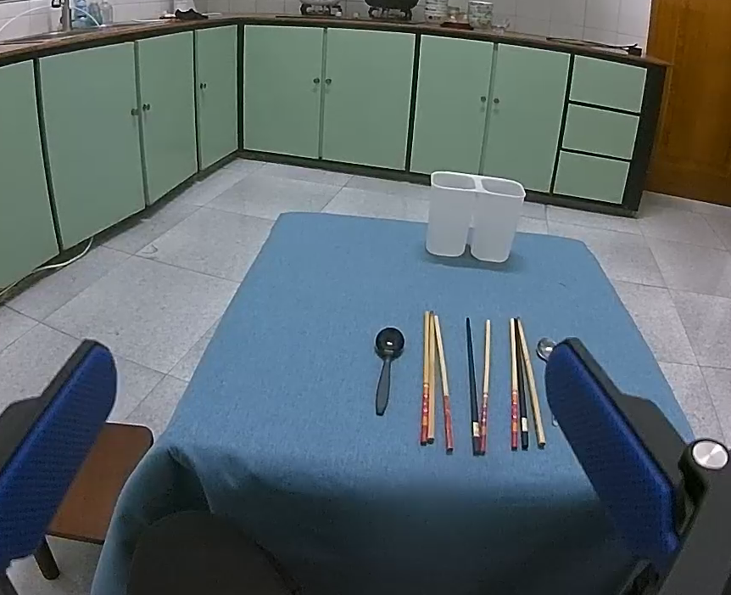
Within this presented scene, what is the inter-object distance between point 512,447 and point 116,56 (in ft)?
5.89

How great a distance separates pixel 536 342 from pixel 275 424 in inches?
13.94

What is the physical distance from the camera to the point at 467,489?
47.2 centimetres

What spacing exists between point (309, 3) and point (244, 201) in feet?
3.75

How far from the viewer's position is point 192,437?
0.49 metres

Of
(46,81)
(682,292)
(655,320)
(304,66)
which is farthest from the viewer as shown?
(304,66)

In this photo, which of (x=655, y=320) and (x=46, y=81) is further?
(x=655, y=320)

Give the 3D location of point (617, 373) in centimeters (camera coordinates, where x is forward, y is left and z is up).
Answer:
(61.1, -32.2, -10.8)

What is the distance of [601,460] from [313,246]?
0.78 m

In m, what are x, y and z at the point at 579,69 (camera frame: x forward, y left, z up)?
(2.066, -0.999, 0.993)

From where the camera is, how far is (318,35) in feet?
7.54

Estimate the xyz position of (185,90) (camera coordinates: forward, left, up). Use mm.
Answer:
(2069, 798, 896)

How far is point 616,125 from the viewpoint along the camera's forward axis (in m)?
2.15

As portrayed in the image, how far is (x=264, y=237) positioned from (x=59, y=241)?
0.78 meters

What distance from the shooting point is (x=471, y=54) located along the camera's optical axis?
216.6cm

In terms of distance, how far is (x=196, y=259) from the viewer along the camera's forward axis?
1777 millimetres

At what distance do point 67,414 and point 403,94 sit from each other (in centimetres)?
248.3

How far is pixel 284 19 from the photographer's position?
2299 millimetres

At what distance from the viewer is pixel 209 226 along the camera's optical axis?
201.9 cm

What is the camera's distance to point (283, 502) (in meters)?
0.48

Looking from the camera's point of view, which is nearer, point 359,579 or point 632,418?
point 632,418

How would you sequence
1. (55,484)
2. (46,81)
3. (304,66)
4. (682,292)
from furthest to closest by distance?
(304,66), (682,292), (46,81), (55,484)

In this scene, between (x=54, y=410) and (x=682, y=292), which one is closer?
(x=54, y=410)
